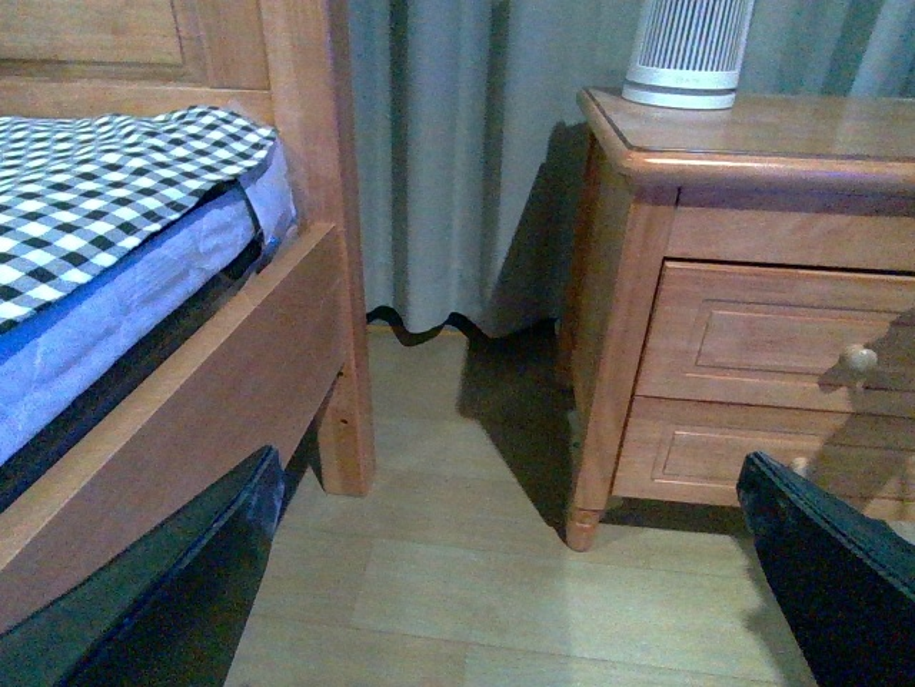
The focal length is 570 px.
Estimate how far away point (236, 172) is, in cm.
41.5
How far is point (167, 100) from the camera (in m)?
0.513
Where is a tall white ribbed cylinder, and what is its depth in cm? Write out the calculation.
Position in the image: (689, 49)
Edge pixels: (635, 39), (741, 61)
Size in the image = √((741 − 635)² + (61 − 39)²) = 108 px
Real size ≈ 11.8 cm
Distance from the camera = focal length × real size / size in the image = 570 × 11.8 / 108 = 62.3 cm
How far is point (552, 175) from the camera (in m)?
0.922
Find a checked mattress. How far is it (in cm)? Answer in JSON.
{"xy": [100, 188], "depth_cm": 33.5}
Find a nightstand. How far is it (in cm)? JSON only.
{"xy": [615, 286], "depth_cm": 49.4}
